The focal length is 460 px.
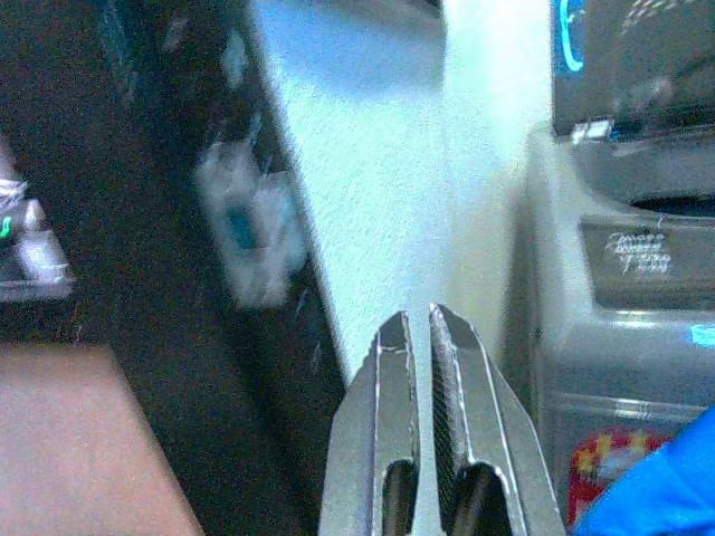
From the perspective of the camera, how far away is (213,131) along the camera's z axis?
212 mm

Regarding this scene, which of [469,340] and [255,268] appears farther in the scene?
[255,268]

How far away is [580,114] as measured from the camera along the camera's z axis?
61.8cm

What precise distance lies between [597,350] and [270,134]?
10.69 inches

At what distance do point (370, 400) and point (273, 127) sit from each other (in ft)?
0.539

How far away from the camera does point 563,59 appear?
1.980 feet

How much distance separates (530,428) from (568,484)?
15.25 inches

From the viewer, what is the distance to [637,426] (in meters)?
0.334

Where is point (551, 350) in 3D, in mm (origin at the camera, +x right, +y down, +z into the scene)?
(145, 62, 352)

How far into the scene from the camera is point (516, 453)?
0.068 m

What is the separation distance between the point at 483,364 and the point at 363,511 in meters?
0.033

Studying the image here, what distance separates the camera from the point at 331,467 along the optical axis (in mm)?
69

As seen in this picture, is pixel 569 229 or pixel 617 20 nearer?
pixel 569 229

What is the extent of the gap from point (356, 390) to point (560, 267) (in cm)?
36.3

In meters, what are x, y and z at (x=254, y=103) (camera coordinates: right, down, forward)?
(-0.049, -0.075, 0.207)

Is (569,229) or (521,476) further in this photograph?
(569,229)

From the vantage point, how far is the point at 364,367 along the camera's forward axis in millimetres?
85

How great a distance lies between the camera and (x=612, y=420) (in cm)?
34.4

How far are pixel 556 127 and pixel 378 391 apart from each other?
2.164ft

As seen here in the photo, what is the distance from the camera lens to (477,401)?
7.4cm

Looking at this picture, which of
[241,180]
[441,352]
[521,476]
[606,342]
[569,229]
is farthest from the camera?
[569,229]

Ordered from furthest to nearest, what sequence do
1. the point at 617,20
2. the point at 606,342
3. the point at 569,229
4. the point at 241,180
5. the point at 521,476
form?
the point at 617,20 → the point at 569,229 → the point at 606,342 → the point at 241,180 → the point at 521,476

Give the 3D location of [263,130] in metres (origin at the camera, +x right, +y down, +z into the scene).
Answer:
(-0.046, -0.065, 0.212)
